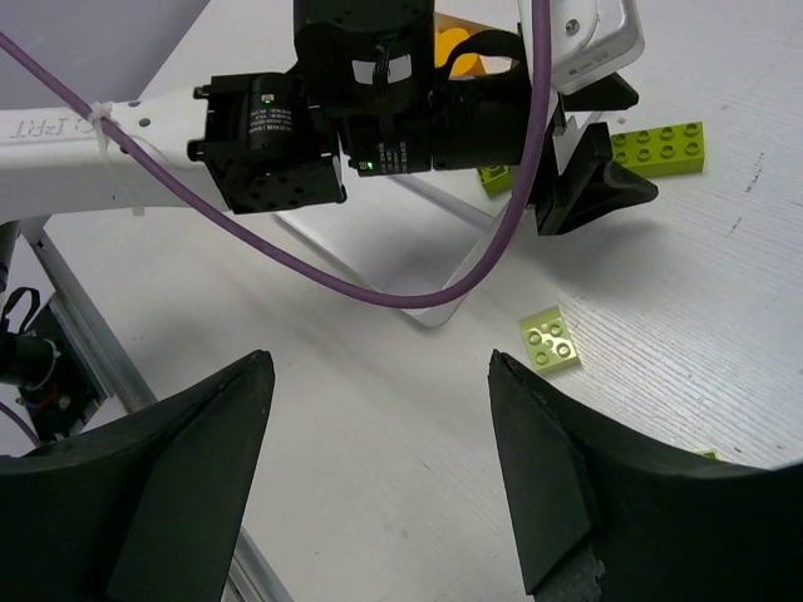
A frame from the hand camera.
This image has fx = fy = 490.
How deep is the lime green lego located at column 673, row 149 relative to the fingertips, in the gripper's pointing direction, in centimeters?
23.8 cm

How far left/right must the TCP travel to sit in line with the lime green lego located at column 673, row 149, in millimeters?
205 mm right

